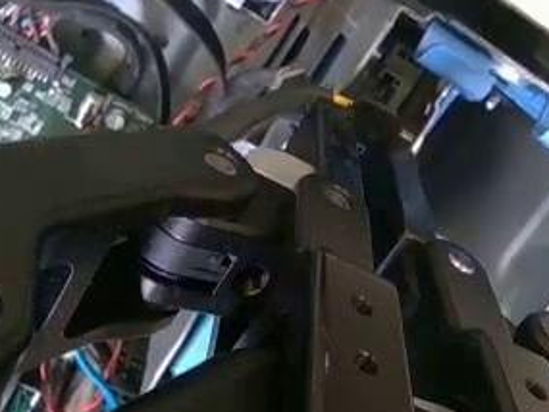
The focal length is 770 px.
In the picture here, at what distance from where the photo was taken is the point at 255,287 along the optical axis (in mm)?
114

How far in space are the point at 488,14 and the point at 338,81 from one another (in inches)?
1.38

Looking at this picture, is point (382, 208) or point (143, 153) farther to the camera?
point (382, 208)

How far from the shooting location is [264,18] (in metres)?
0.207

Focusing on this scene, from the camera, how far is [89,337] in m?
0.104

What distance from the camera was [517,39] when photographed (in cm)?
15.6

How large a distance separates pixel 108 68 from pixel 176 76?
0.084ft

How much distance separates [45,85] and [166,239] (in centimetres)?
20.4

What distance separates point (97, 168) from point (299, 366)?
37mm

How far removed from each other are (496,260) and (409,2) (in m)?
0.086

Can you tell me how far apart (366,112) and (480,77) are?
0.081 feet

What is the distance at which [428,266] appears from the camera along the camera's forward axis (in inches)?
4.87

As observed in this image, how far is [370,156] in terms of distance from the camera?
6.26 inches

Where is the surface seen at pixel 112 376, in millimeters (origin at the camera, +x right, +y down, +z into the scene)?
(-48, 51, 232)

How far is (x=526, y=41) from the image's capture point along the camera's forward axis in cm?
15.5

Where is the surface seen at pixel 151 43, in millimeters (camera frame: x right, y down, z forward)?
(-47, -62, 294)

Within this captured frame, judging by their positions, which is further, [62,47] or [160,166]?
[62,47]

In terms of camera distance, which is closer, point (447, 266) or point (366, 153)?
point (447, 266)

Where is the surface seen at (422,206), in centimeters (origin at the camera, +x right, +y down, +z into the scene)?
(2.8, 0.0, 14.1)

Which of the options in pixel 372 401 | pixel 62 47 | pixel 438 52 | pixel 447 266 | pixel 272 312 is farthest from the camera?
pixel 62 47

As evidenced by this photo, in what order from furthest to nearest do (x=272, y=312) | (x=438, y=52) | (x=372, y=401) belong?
(x=438, y=52) → (x=272, y=312) → (x=372, y=401)

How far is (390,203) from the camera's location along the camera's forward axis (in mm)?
142

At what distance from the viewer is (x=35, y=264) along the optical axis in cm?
8.0
